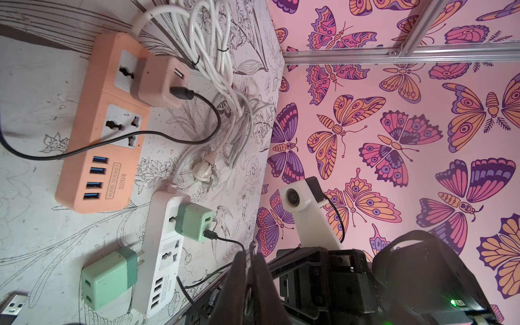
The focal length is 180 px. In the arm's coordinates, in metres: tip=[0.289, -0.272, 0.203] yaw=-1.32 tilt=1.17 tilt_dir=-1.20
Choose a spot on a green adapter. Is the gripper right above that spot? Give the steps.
Green adapter: at (192, 220)
Going straight down, the gripper lands at: (76, 194)
Gap right in the image: about 0.095 m
Gap up in the image: about -0.083 m
Image right, in the arm's axes = (cos(yaw), sin(yaw)) = (cos(-1.32), sin(-1.32)) = (0.248, -0.969)
Image up, in the arm's axes = (-sin(yaw), cos(yaw)) = (0.969, 0.248)
Move = gap right * image right + gap up * image up = 0.095 * (0.248, -0.969) + (-0.083) * (0.969, 0.248) = (-0.057, -0.113) m
New position = tip + move = (0.289, -0.272) + (-0.057, -0.113) = (0.232, -0.385) m
Distance to move = sqrt((-0.057)^2 + (-0.113)^2) = 0.127 m
Lined up (within 0.02 m)? 0.127 >= 0.02, so no
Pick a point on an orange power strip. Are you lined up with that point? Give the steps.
Orange power strip: at (92, 157)
Going straight down, the gripper lands at: (76, 194)
Gap right in the image: about 0.018 m
Gap up in the image: about 0.026 m
Image right, in the arm's axes = (cos(yaw), sin(yaw)) = (cos(-1.32), sin(-1.32)) = (0.248, -0.969)
Image up, in the arm's axes = (-sin(yaw), cos(yaw)) = (0.969, 0.248)
Move = gap right * image right + gap up * image up = 0.018 * (0.248, -0.969) + 0.026 * (0.969, 0.248) = (0.030, -0.011) m
New position = tip + move = (0.289, -0.272) + (0.030, -0.011) = (0.319, -0.283) m
Distance to move = sqrt(0.030^2 + (-0.011)^2) = 0.032 m
Lined up (within 0.02 m)? 0.032 >= 0.02, so no
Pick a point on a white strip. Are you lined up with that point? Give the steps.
White strip: at (160, 253)
Going straight down, the gripper lands at: (76, 194)
Gap right in the image: about 0.061 m
Gap up in the image: about -0.119 m
Image right, in the arm's axes = (cos(yaw), sin(yaw)) = (cos(-1.32), sin(-1.32)) = (0.248, -0.969)
Image up, in the arm's axes = (-sin(yaw), cos(yaw)) = (0.969, 0.248)
Move = gap right * image right + gap up * image up = 0.061 * (0.248, -0.969) + (-0.119) * (0.969, 0.248) = (-0.100, -0.089) m
New position = tip + move = (0.289, -0.272) + (-0.100, -0.089) = (0.189, -0.361) m
Distance to move = sqrt((-0.100)^2 + (-0.089)^2) = 0.134 m
Lined up (within 0.02 m)? 0.134 >= 0.02, so no
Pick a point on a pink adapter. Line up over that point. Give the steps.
Pink adapter: at (158, 81)
Going straight down, the gripper lands at: (76, 194)
Gap right in the image: about 0.064 m
Gap up in the image: about 0.086 m
Image right, in the arm's axes = (cos(yaw), sin(yaw)) = (cos(-1.32), sin(-1.32)) = (0.248, -0.969)
Image up, in the arm's axes = (-sin(yaw), cos(yaw)) = (0.969, 0.248)
Move = gap right * image right + gap up * image up = 0.064 * (0.248, -0.969) + 0.086 * (0.969, 0.248) = (0.099, -0.041) m
New position = tip + move = (0.289, -0.272) + (0.099, -0.041) = (0.388, -0.313) m
Distance to move = sqrt(0.099^2 + (-0.041)^2) = 0.107 m
Lined up before moving (within 0.02 m)? 0.107 >= 0.02, so no
